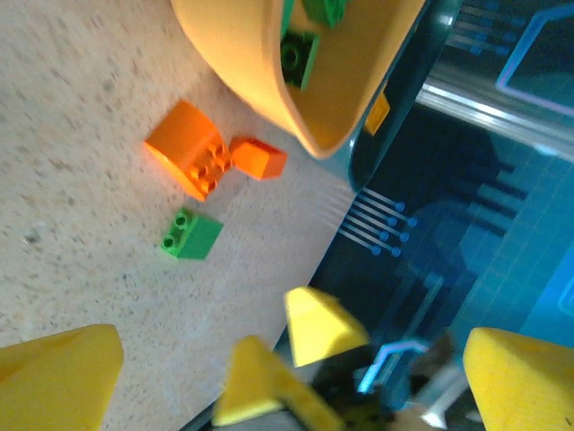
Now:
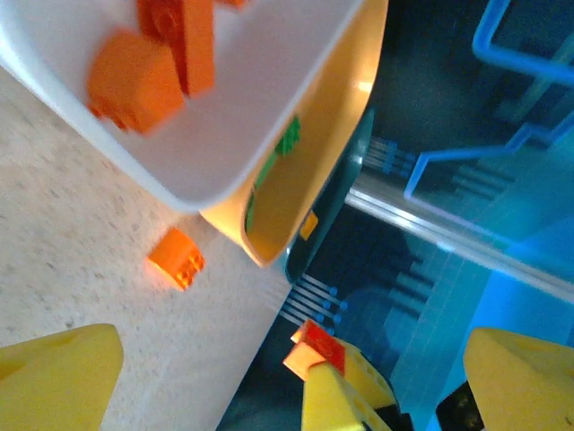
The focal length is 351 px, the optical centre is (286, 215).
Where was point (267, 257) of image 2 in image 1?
[325, 145]
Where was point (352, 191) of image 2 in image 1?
[426, 85]
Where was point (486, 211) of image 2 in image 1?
out of view
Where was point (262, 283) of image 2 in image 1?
[318, 195]
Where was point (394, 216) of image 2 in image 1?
[479, 115]
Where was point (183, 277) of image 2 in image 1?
[200, 178]
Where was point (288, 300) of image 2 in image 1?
[348, 217]
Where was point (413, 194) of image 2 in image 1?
[510, 83]
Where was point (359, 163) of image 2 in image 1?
[447, 26]
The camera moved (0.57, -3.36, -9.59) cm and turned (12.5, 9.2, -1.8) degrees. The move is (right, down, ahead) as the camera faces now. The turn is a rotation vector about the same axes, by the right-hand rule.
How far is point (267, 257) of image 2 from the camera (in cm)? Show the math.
Match in image 1: (325, 145)
Lens distortion: small
Without the rotation = (325, 145) rotated by (-12.5, -9.2, 1.8) degrees = (269, 223)
Parallax in y = 223 − 257 = -34 px
Pixels from centre = 223 − 215 = 8 px
Depth = (focal length × move down − pixels from centre × move ahead) / parallax = (351 × (-3.36) − 8 × (-9.59)) / (-34) = (-1179.36 − (-76.72)) / (-34) = -1102.64 / (-34) = 32.4 cm
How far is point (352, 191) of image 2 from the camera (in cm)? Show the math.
Match in image 1: (426, 85)
Lens distortion: small
Without the rotation = (426, 85) rotated by (-12.5, -9.2, 1.8) degrees = (361, 174)
Parallax in y = 174 − 191 = -17 px
Pixels from centre = 174 − 215 = -41 px
Depth = (focal length × move down − pixels from centre × move ahead) / parallax = (351 × (-3.36) − (-41) × (-9.59)) / (-17) = (-1179.36 − 393.19) / (-17) = -1572.55 / (-17) = 92.5 cm
